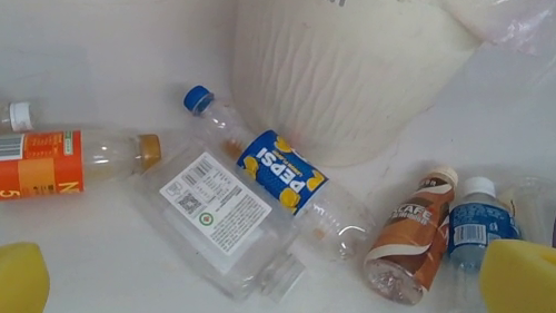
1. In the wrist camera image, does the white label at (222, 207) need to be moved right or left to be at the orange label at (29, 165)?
left
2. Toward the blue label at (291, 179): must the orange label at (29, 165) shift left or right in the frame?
right
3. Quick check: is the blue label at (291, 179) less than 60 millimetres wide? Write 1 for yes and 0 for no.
1
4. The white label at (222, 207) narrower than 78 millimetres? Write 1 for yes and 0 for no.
1
